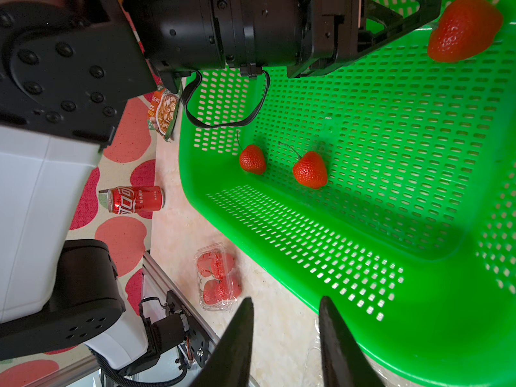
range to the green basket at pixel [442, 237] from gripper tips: 172 mm
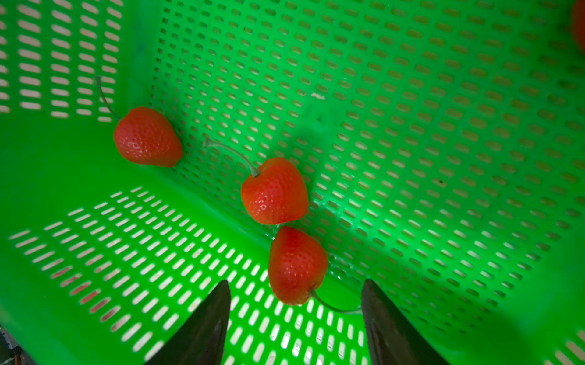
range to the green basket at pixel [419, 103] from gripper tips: 123 mm
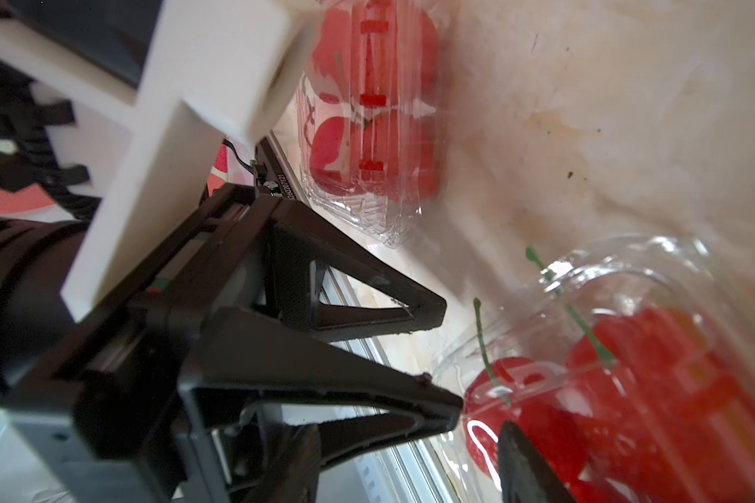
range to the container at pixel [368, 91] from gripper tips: 119 mm
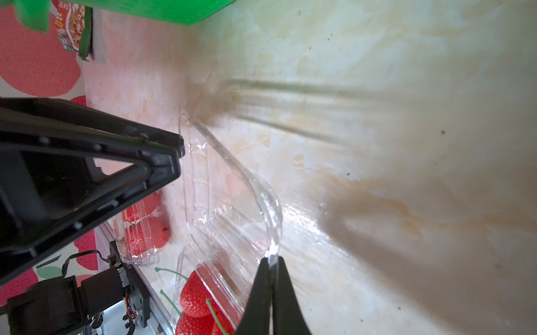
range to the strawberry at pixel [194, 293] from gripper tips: 108 mm
